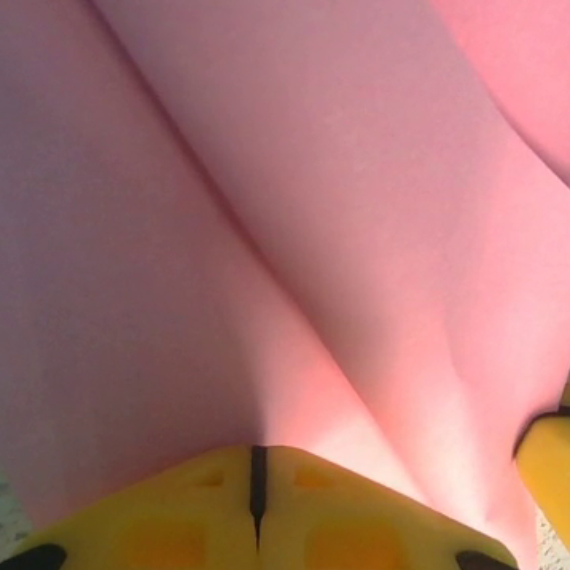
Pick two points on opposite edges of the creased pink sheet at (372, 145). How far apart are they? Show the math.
Physical size ≈ 3.6 cm
Opposite edges: (247, 229), (477, 77)
Size in the image = √((477 − 247)² + (229 − 77)²) = 276 px
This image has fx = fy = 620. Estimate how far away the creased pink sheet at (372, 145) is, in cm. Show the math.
Depth = focal length × physical size / size in the image = 620 × 3.6 / 276 = 8.1 cm
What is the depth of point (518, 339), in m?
0.102
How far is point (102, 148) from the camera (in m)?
0.063
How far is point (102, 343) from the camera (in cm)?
7.2
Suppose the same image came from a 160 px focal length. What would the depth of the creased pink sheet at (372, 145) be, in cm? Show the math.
Depth = focal length × physical size / size in the image = 160 × 3.6 / 276 = 2.1 cm
